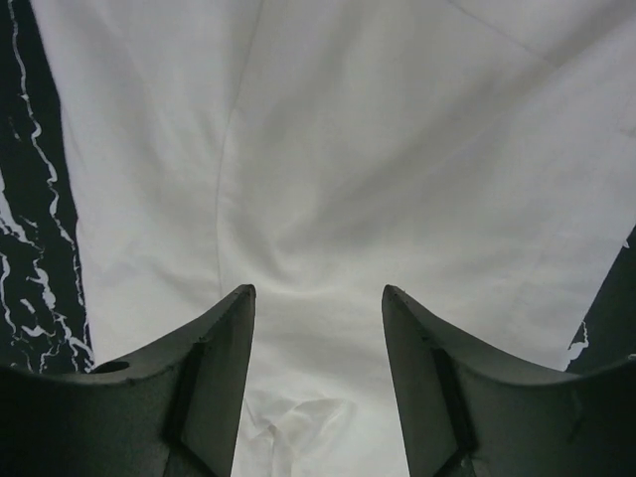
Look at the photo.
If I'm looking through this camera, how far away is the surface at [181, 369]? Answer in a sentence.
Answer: The estimated depth of the surface at [181, 369] from the camera is 7.4 centimeters.
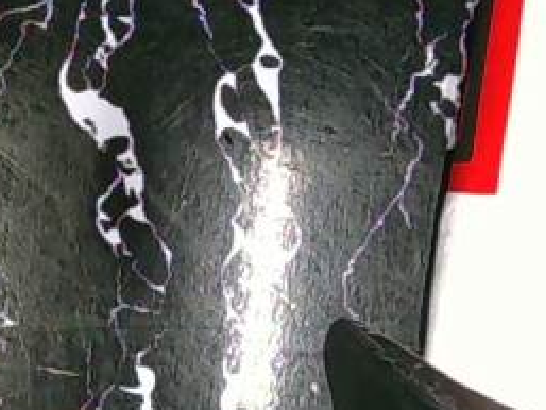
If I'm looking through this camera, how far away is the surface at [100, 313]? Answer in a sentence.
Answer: The estimated depth of the surface at [100, 313] from the camera is 29.7 centimeters.
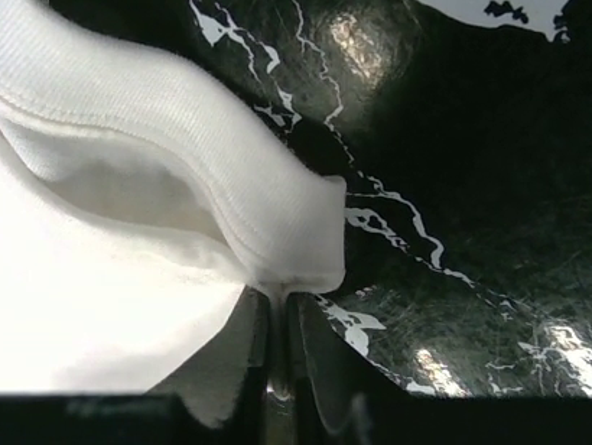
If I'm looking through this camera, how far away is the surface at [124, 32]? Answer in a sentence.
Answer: The estimated depth of the surface at [124, 32] from the camera is 12.2 centimeters.
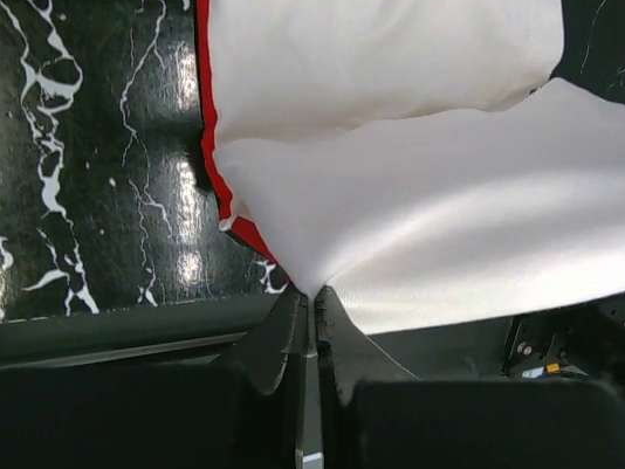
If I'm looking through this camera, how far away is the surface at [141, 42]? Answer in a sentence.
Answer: The estimated depth of the surface at [141, 42] from the camera is 23.5 centimeters.
